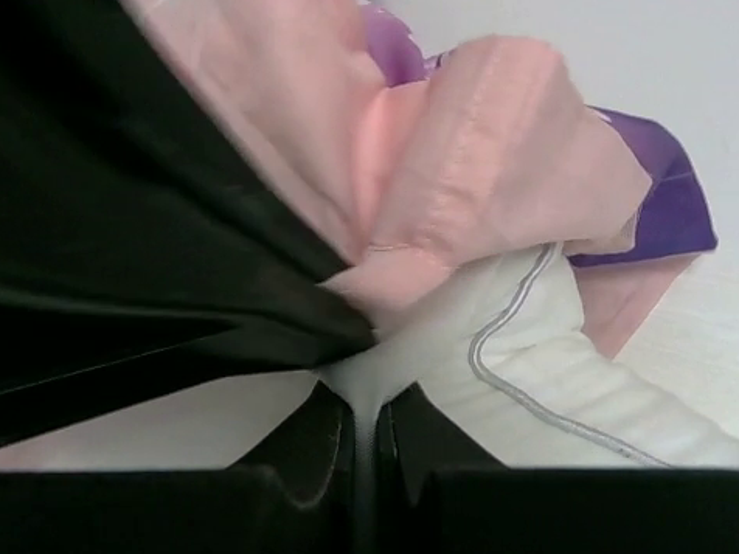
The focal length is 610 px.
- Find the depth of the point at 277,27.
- 13.5 centimetres.
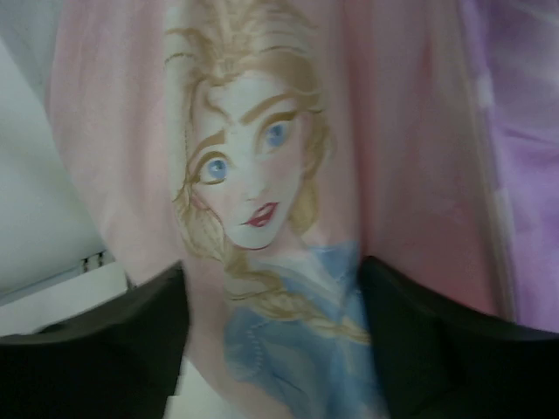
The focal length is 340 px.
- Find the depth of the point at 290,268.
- 12.9 centimetres.
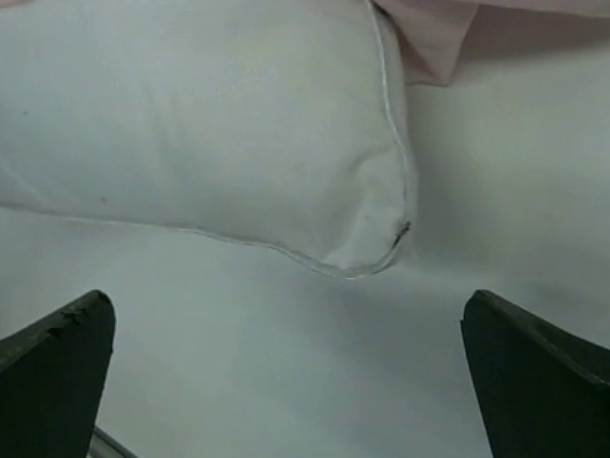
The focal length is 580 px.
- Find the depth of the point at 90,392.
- 13.1 centimetres.
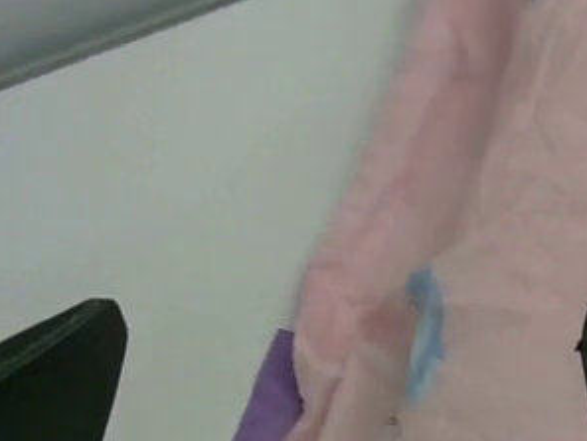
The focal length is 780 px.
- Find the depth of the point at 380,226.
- 51.8 centimetres.
